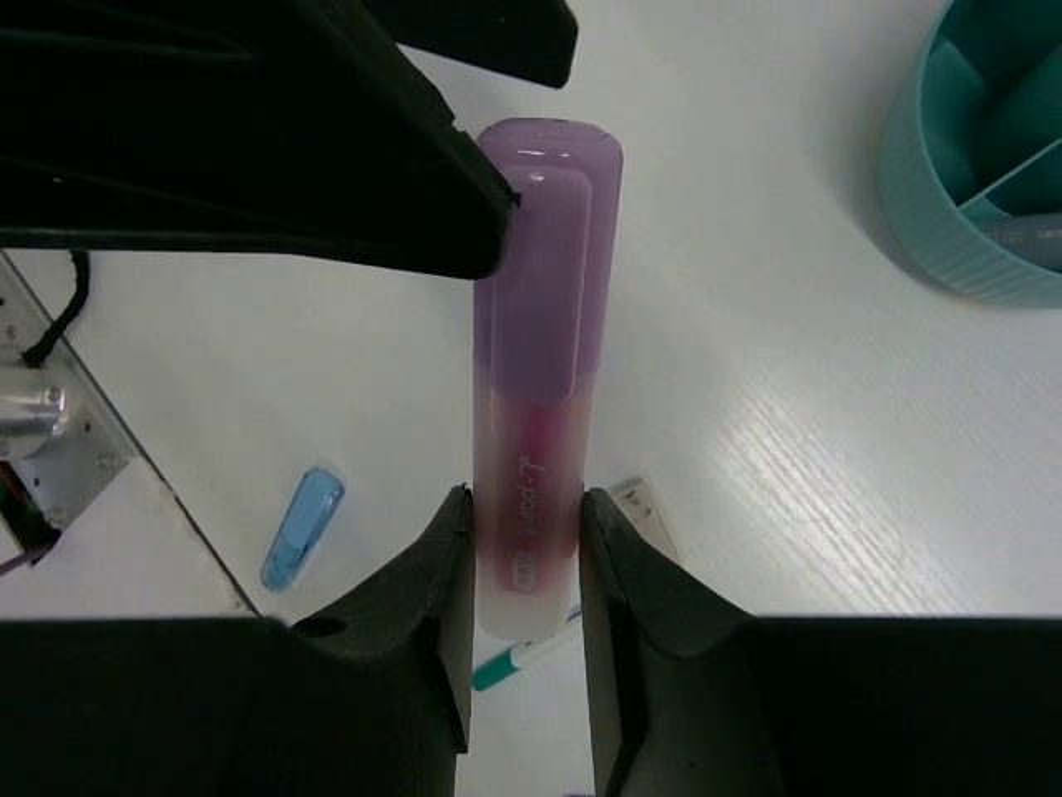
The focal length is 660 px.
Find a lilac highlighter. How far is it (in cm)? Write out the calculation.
Position in the image: (531, 332)
Edges: (473, 381), (594, 384)
Apparent size = sqrt((594 - 473)^2 + (384 - 381)^2) = 121 px
True size ≈ 2.2 cm
Distance from the camera = focal length * true size / apparent size = 660 * 2.2 / 121 = 12.0 cm
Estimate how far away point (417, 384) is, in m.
0.403
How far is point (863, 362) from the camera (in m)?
0.343
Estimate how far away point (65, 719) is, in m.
0.031
